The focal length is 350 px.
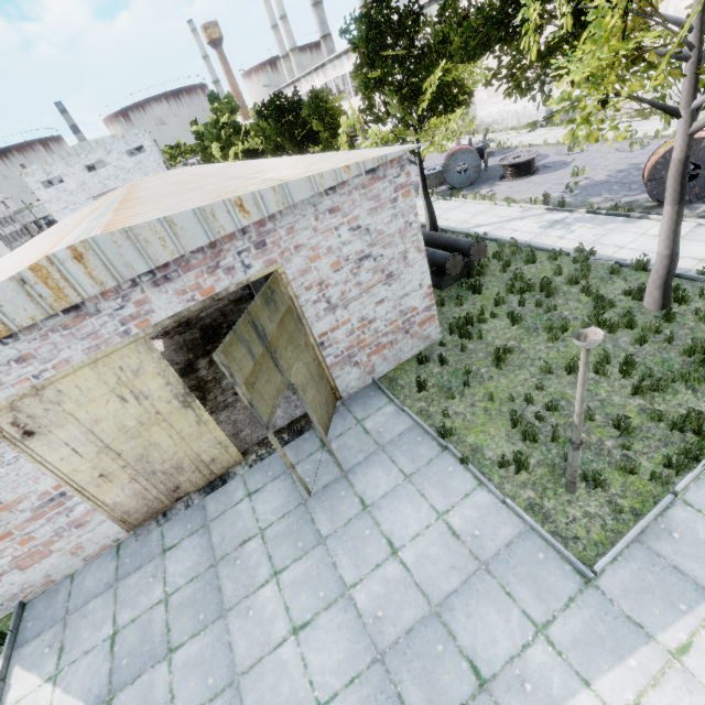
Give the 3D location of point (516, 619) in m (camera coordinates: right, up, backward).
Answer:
(2.27, -3.71, -4.90)

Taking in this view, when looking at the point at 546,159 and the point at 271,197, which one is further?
the point at 546,159

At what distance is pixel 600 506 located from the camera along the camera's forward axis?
567 centimetres

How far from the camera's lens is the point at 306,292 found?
768 cm

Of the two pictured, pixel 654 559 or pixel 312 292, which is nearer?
pixel 654 559

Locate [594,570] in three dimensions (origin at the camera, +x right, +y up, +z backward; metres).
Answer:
(3.40, -3.06, -4.96)

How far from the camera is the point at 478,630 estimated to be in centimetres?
493

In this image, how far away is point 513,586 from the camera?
5.20 metres

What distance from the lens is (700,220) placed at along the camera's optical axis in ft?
35.2

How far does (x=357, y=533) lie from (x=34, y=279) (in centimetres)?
667

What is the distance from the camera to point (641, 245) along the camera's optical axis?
10.9m

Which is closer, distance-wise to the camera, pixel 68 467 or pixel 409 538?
pixel 409 538

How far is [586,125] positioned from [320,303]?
20.8 feet

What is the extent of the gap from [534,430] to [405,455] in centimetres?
257

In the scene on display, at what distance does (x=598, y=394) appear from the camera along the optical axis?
23.8 ft

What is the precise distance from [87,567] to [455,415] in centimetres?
877

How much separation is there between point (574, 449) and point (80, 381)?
828cm

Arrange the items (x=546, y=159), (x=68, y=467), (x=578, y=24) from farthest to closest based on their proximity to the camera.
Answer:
1. (x=546, y=159)
2. (x=68, y=467)
3. (x=578, y=24)

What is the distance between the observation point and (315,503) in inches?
286

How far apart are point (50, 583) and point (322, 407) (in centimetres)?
691

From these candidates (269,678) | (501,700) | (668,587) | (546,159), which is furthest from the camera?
(546,159)

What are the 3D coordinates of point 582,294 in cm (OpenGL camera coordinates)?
(643, 162, -988)

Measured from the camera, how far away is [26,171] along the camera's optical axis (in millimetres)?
51344
